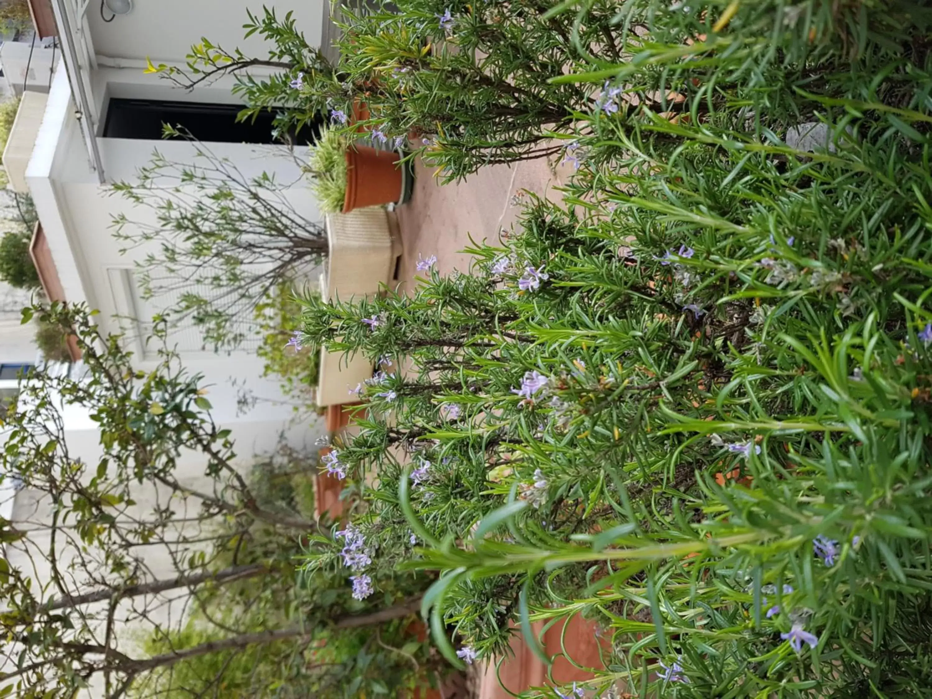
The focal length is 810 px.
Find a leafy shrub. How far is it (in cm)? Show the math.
Pixel: (285, 351)
Edges: (272, 291), (305, 410)
Span in pixels = sqrt((305 - 272)^2 + (410 - 291)^2) = 123 px
Actual span: about 68.4 cm
Distance = focal length * actual span / span in pixels = 810 * 68.4 / 123 = 450.4 cm
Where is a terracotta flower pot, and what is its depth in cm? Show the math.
Pixel: (373, 178)
Edges: (346, 212), (391, 151)
Span in pixels = sqrt((391 - 346)^2 + (212 - 151)^2) = 76 px
Actual span: about 30.0 cm
Distance = focal length * actual span / span in pixels = 810 * 30.0 / 76 = 319.7 cm
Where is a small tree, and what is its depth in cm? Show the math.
Pixel: (215, 239)
Edges: (118, 183), (280, 283)
Span in pixels = sqrt((280 - 118)^2 + (283 - 183)^2) = 190 px
Actual span: about 88.9 cm
Distance = focal length * actual span / span in pixels = 810 * 88.9 / 190 = 379.0 cm
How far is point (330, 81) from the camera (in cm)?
187.7
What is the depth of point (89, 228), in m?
3.93
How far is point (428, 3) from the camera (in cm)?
167.8
